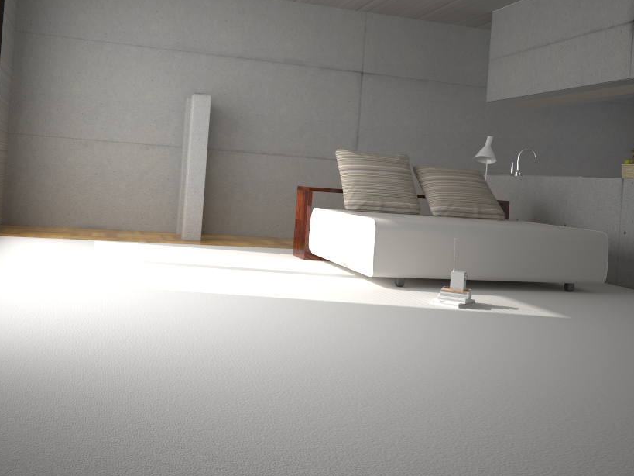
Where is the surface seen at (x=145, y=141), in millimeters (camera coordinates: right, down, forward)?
(-2150, -1208, 8460)

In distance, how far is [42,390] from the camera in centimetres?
233

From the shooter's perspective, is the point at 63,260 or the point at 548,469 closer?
the point at 548,469

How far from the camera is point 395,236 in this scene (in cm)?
526

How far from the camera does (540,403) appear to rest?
2660 mm

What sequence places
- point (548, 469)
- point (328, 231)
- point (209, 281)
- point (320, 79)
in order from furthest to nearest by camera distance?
point (320, 79), point (328, 231), point (209, 281), point (548, 469)

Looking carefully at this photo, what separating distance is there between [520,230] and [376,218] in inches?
47.5

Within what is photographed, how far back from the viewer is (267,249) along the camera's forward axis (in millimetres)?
7502

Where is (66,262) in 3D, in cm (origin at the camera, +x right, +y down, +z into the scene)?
(-196, 19, 534)

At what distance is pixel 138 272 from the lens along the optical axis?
5.11 m

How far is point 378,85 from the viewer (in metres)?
9.34

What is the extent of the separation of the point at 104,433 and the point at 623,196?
5.83 meters

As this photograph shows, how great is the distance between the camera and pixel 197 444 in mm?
1991

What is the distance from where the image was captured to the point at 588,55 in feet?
23.1

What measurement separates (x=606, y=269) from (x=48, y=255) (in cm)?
467

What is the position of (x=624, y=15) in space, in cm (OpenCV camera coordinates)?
(298, -215, 657)

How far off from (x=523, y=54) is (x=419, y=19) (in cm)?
189

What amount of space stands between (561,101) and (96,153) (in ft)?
18.8

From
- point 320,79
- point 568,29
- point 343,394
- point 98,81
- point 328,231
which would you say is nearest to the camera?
point 343,394

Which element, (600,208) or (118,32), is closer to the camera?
(600,208)

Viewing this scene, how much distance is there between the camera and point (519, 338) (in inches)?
150

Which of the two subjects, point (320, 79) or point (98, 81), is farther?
point (320, 79)

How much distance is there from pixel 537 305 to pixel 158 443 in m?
3.65
